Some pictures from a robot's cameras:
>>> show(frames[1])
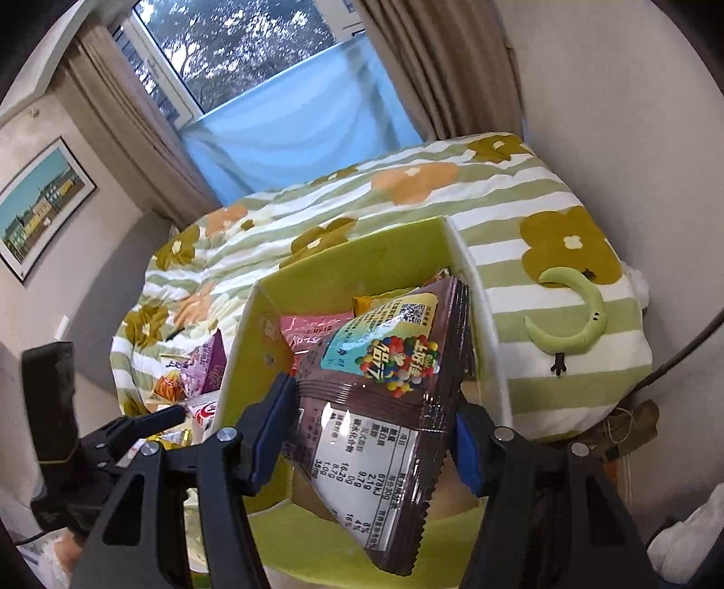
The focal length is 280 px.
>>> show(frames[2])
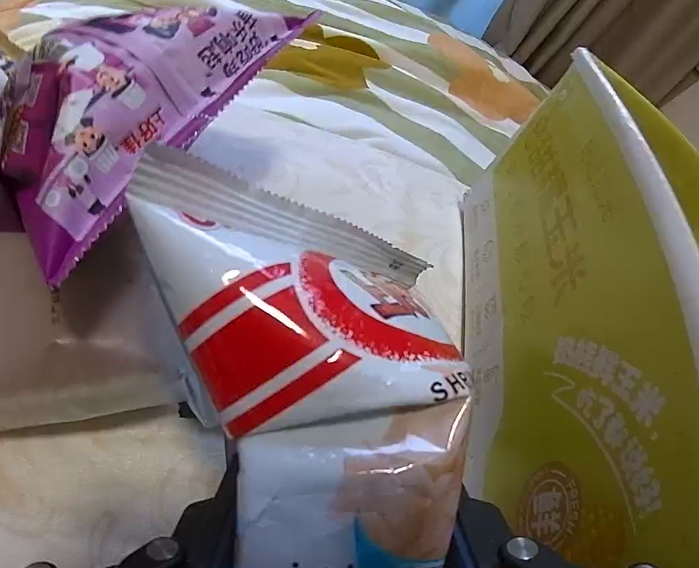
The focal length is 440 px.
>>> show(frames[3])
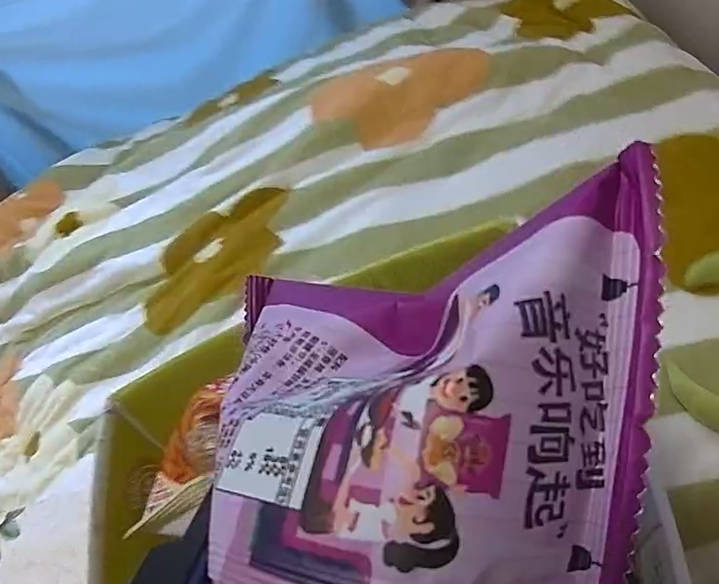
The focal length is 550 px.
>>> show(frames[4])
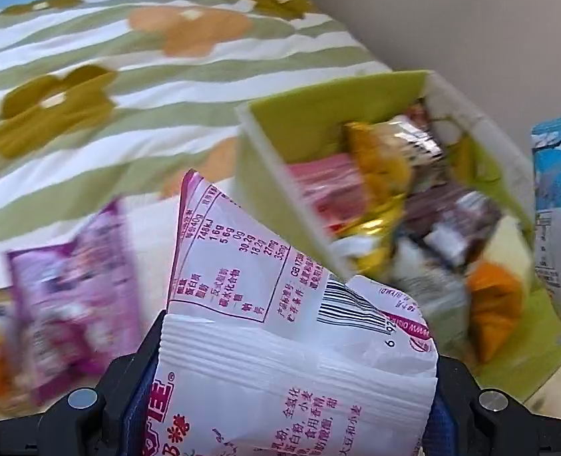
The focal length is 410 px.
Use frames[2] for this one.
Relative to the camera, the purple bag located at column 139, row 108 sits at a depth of 103 millimetres.
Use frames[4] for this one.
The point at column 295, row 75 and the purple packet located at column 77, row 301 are 806 millimetres apart.
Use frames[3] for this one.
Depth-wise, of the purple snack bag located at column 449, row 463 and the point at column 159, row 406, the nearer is the purple snack bag located at column 449, row 463.
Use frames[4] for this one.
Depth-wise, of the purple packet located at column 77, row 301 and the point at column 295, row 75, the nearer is the purple packet located at column 77, row 301.
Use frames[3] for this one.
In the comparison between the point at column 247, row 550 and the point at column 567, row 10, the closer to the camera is the point at column 247, row 550.
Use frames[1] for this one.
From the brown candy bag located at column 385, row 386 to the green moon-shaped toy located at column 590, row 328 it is 509 millimetres.
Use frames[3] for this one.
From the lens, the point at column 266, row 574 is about 74 millimetres away.
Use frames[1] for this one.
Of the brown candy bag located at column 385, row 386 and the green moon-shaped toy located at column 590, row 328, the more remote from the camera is the green moon-shaped toy.
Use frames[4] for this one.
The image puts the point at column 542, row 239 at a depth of 147 millimetres.
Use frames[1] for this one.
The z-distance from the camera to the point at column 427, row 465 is 82 millimetres.
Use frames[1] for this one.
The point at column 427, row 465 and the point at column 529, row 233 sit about 678 millimetres from each other.
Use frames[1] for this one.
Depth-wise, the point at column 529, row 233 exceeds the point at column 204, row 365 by 212 millimetres.
